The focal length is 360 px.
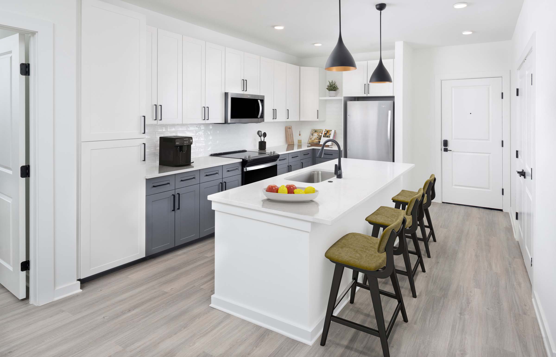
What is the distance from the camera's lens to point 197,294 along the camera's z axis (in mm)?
2922

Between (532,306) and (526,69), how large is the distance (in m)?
2.14

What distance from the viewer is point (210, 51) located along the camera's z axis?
4.45 meters

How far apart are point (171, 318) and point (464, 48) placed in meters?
5.79

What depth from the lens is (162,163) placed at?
4.07 m

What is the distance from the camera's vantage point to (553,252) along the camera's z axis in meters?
2.11

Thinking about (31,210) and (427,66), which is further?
(427,66)

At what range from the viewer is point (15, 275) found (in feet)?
9.25

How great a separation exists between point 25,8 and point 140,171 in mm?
1505

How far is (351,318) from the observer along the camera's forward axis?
2.59m

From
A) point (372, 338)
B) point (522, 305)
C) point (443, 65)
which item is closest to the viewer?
point (372, 338)

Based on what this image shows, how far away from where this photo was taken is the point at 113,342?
89.5 inches

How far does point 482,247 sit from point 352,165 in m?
1.72

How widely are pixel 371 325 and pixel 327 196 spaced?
0.95 metres

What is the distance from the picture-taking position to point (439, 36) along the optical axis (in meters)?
5.16

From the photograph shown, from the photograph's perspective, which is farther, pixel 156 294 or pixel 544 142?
pixel 156 294

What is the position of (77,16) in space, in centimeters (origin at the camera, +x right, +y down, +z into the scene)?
(-158, -128, 284)

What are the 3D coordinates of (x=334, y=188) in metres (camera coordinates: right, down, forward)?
(0.46, 0.08, 2.95)

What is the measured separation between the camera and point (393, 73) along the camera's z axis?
576 centimetres

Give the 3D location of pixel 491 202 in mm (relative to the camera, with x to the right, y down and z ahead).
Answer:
(3437, 384, 5781)

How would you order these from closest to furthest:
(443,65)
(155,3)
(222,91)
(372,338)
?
(372,338) < (155,3) < (222,91) < (443,65)

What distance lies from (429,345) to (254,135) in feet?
14.0
